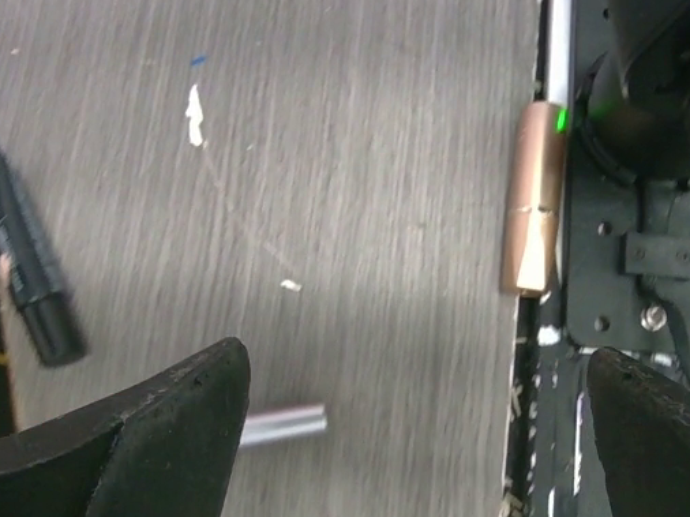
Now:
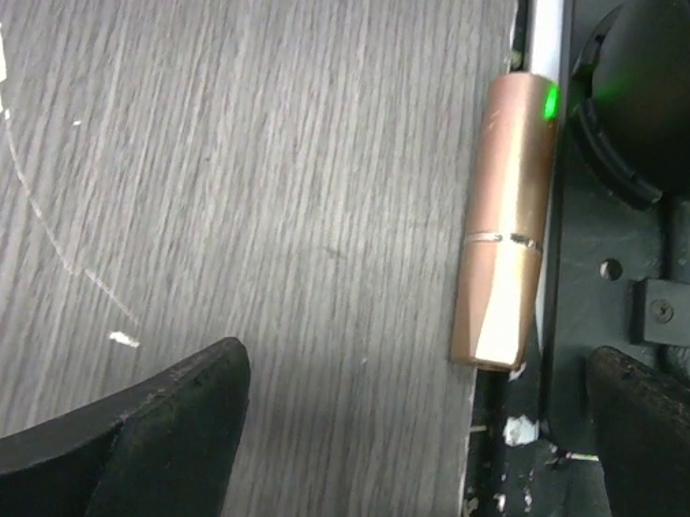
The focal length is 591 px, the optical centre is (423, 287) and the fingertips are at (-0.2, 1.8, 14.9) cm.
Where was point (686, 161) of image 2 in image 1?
[651, 155]
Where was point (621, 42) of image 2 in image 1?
[605, 80]
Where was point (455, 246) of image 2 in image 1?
[501, 216]
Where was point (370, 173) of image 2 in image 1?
[442, 172]
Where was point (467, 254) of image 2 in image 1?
[509, 221]
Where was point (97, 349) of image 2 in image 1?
[274, 292]
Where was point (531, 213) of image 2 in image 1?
[550, 192]
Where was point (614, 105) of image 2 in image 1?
[602, 121]
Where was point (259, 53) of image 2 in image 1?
[364, 94]
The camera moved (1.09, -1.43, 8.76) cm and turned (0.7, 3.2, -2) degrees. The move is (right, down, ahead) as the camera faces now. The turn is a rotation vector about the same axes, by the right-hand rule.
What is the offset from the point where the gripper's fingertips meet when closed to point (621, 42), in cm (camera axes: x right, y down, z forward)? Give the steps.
In image 1: (605, 80)
Lens distortion: small
Without the rotation = (605, 80) rotated by (-0.7, -3.2, 2) degrees = (576, 97)
Disparity in y = 97 - 42 = 55 px
Pixels from centre = 97 - 287 = -190 px
Depth = (focal length * move down - pixels from centre * move ahead) / disparity = (591 * (-1.43) - (-190) * 8.76) / 55 = (-845.13 - (-1664.4)) / 55 = 819.27 / 55 = 14.9 cm
Right of the camera = (x - centre x) * depth / focal length = (621 - 423) * 14.9 / 591 = 5.0 cm
Down from the camera = (y - centre y) * depth / focal length = (42 - 287) * 14.9 / 591 = -6.2 cm
From the fingertips = (right, down, depth) - fingertips = (5.0, -6.2, 14.9) - (-0.2, 1.8, 14.9) = (5.2, -8.0, 0.0) cm
Between the fingers? no
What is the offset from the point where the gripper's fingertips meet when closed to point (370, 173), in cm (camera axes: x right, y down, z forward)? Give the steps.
In image 1: (442, 172)
Lens distortion: small
Without the rotation = (442, 172) rotated by (-0.7, -3.2, 2) degrees = (413, 180)
Disparity in x = 413 - 370 = 43 px
Pixels from centre = 413 - 423 = -10 px
Depth = (focal length * move right - pixels from centre * move ahead) / disparity = (591 * 1.09 - (-10) * 8.76) / 43 = (644.19 - (-87.6)) / 43 = 731.79 / 43 = 17.0 cm
Right of the camera = (x - centre x) * depth / focal length = (370 - 423) * 17.0 / 591 = -1.5 cm
Down from the camera = (y - centre y) * depth / focal length = (173 - 287) * 17.0 / 591 = -3.3 cm
From the fingertips = (right, down, depth) - fingertips = (-1.5, -3.3, 17.0) - (-0.2, 1.8, 14.9) = (-1.3, -5.1, 2.1) cm
Between the fingers? no
